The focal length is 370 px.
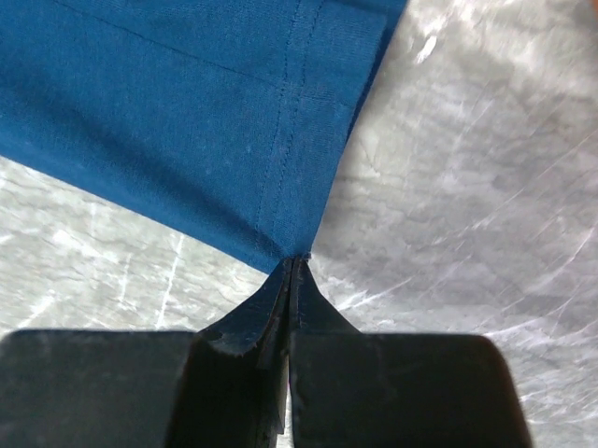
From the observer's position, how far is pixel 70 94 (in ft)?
0.479

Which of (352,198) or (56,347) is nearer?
(56,347)

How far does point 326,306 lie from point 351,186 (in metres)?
0.073

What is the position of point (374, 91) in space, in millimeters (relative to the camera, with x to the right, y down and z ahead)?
(25, -49, 137)

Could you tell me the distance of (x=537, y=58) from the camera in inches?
5.00

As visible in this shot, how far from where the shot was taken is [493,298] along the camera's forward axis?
0.177 m

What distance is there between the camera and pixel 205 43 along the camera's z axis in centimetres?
13.4

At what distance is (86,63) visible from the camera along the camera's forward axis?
0.459 ft

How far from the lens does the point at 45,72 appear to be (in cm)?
14.2

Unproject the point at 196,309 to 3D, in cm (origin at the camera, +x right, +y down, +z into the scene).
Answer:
(-5.8, 4.7, 19.5)

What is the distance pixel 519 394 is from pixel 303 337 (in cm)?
23.0

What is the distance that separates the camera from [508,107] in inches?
5.34

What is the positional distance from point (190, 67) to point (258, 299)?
9.4 cm

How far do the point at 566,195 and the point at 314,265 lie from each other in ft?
0.366

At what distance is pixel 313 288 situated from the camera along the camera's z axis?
0.109 metres

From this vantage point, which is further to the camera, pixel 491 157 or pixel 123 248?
pixel 123 248

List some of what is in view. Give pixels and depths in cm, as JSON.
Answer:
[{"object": "hemmed cloth", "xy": [187, 112], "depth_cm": 14.6}]

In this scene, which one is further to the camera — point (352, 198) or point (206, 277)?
point (206, 277)
